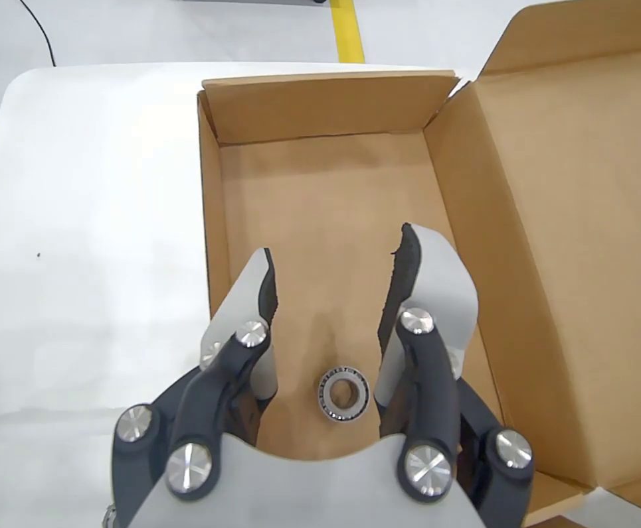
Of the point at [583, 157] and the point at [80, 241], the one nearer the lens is the point at [583, 157].
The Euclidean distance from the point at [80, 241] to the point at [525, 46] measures 0.383 m.
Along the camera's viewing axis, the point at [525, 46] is 0.222 m out.
